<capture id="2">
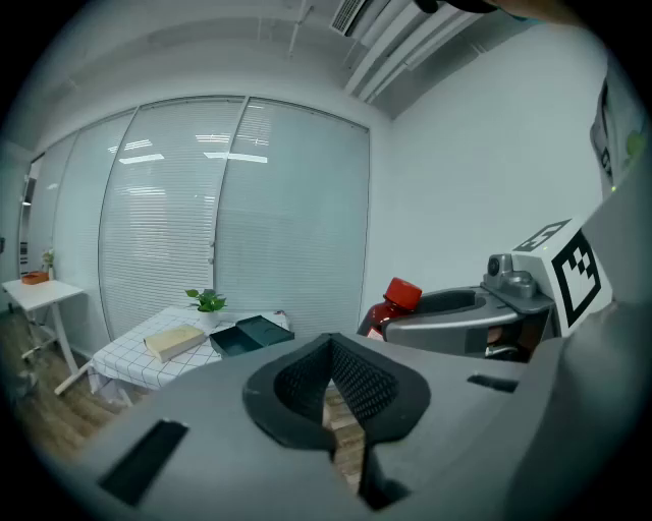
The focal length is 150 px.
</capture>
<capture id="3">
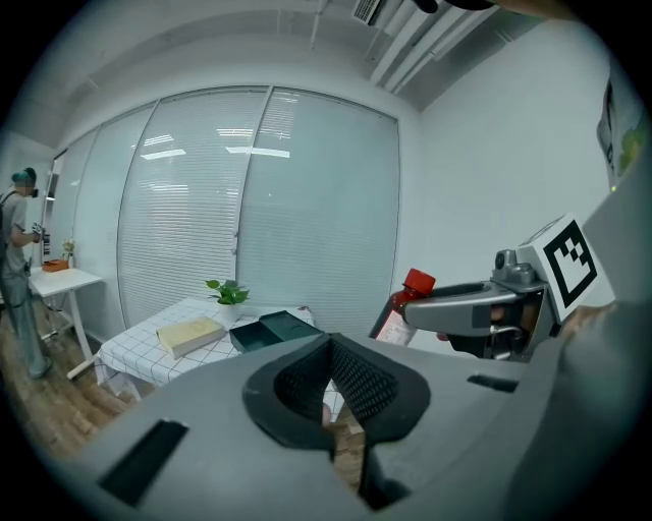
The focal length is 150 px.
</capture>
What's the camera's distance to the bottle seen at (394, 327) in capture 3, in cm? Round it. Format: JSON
{"value_cm": 15}

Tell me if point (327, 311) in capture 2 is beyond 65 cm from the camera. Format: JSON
{"value": true}

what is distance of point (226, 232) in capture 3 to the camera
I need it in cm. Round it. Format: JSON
{"value_cm": 84}

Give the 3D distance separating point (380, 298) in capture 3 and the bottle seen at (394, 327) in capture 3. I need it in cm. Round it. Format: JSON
{"value_cm": 104}

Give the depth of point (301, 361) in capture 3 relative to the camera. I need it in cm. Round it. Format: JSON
{"value_cm": 7}

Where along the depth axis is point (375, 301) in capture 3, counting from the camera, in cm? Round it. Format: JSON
{"value_cm": 110}

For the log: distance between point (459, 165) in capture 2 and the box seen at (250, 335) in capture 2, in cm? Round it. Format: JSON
{"value_cm": 156}

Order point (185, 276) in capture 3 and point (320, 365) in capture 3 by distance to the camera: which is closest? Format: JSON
{"value": "point (320, 365) in capture 3"}

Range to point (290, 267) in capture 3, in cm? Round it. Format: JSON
{"value_cm": 95}

